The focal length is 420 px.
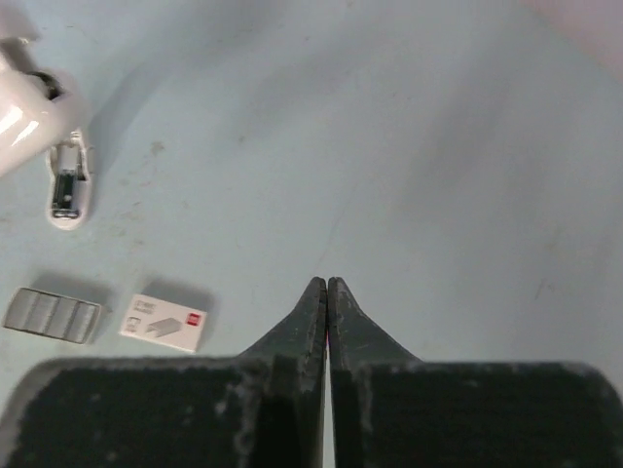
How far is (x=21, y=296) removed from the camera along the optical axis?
0.304 metres

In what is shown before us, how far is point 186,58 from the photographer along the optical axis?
15.30 inches

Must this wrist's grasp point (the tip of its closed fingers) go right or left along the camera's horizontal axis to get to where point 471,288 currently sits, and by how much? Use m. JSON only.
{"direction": "right", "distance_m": 0.143}

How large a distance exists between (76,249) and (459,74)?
16.18 inches

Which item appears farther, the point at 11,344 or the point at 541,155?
the point at 541,155

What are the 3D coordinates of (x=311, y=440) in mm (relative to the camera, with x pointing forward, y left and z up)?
(62, 0, -31)

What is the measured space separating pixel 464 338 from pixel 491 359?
0.030 metres

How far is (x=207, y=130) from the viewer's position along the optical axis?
0.372m

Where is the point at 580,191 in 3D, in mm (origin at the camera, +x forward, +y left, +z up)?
(443, -294, 46)

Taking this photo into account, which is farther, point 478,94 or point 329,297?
point 478,94

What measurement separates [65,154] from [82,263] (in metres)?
0.083

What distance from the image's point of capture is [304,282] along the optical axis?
352 millimetres

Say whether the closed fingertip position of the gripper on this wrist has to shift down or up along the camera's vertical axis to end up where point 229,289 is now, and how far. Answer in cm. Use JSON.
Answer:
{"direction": "down", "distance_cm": 2.6}

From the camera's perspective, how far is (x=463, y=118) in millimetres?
437

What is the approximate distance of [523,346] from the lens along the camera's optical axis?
375mm

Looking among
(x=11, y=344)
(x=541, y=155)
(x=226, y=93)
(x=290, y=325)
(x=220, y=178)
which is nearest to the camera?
(x=290, y=325)

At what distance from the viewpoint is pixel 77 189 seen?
1.061ft

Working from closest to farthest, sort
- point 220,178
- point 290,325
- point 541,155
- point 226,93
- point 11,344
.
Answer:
point 290,325
point 11,344
point 220,178
point 226,93
point 541,155

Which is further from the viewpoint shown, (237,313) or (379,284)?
(379,284)

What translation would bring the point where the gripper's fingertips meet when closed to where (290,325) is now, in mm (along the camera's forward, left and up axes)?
(-51, 10, -3)

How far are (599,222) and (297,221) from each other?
33.0 cm

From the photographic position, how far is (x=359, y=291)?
359 millimetres

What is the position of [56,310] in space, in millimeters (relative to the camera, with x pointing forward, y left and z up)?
(306, 183, -55)

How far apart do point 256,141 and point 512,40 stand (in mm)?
344

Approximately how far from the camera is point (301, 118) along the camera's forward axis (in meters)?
0.396

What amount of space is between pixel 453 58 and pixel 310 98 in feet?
0.594

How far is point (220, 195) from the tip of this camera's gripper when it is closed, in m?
0.230
